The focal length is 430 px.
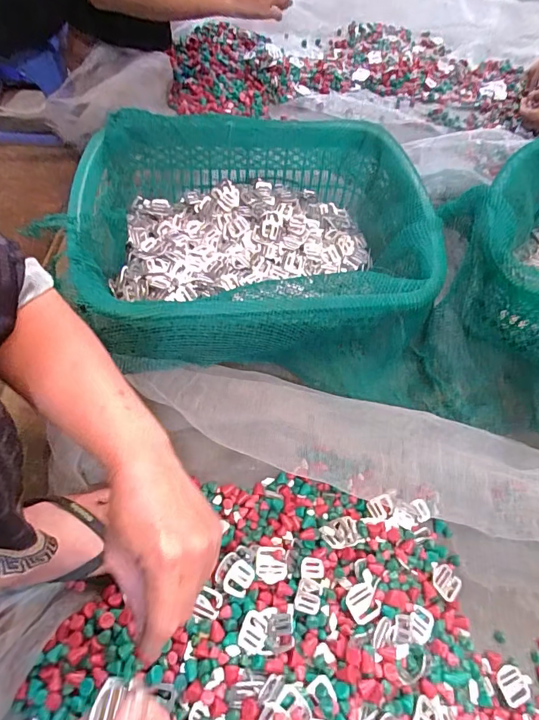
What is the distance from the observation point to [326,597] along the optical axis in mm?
463

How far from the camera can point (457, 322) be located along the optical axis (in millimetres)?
668

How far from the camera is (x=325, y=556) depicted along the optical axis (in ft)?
1.61

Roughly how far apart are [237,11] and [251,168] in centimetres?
39.6

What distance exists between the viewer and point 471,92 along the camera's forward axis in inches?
42.97

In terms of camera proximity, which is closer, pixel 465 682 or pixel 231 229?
pixel 465 682

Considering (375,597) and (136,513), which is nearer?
(136,513)

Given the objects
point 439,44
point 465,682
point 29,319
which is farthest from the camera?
point 439,44

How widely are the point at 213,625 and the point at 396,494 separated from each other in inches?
10.43

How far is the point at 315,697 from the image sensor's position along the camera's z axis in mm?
387

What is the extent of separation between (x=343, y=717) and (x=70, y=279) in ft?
1.63

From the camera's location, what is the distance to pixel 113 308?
0.47m

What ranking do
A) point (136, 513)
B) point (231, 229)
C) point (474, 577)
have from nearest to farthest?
1. point (136, 513)
2. point (474, 577)
3. point (231, 229)

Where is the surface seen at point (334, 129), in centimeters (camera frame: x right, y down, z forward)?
(10.1, -35.6, 67.0)

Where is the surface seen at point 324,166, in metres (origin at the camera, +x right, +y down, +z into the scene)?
(0.091, -0.320, 0.720)

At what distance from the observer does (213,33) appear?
3.336 feet

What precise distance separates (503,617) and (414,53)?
4.353ft

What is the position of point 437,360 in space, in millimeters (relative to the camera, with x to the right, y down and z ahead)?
(249, 1, 640)

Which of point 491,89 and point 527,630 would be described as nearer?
point 527,630

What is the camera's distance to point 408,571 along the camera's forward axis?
18.90 inches

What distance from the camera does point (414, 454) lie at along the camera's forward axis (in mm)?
500

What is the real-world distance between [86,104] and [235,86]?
0.33 meters

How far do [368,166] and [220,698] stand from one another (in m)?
0.72
